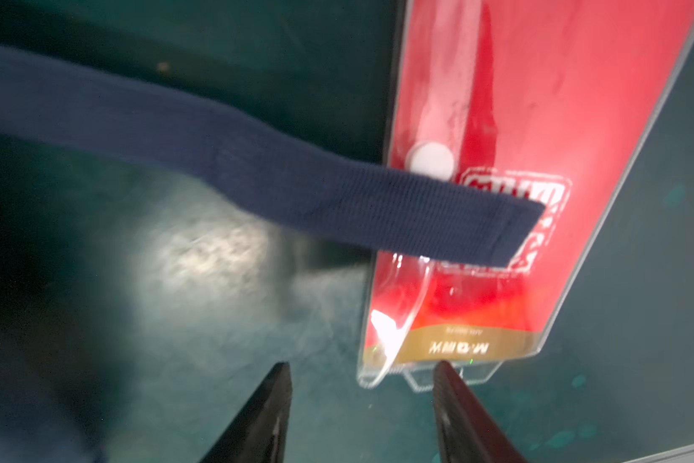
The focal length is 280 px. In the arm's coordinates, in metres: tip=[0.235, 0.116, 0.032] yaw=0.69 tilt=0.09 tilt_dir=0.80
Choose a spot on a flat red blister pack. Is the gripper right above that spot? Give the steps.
Flat red blister pack: at (535, 147)
Going straight down, the gripper lands at: (349, 327)
Error right in the picture: about 0.055 m
Error up in the picture: about 0.068 m
Picture right, in the arm's axes = (cos(yaw), sin(yaw)) = (cos(0.69), sin(0.69)) = (0.771, 0.637)
Picture up, in the arm's axes = (-sin(yaw), cos(yaw)) = (-0.637, 0.771)
Move = error right * picture right + error up * picture up = 0.055 * (0.771, 0.637) + 0.068 * (-0.637, 0.771) = (-0.001, 0.087) m
Target = tip + move = (0.235, 0.116) + (-0.001, 0.087) = (0.234, 0.203) m
Length of the move = sqrt((-0.001)^2 + 0.087^2) = 0.087 m
Lined up (within 0.02 m)? 0.087 >= 0.02, so no
